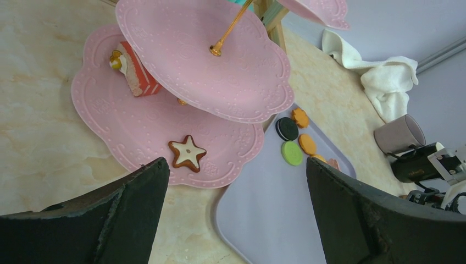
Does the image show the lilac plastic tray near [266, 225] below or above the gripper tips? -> below
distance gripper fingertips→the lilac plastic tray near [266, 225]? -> approximately 21.2 cm
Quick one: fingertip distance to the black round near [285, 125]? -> approximately 29.6 cm
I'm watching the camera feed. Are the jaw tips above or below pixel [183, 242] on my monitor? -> above
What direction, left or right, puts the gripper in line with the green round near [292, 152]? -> right
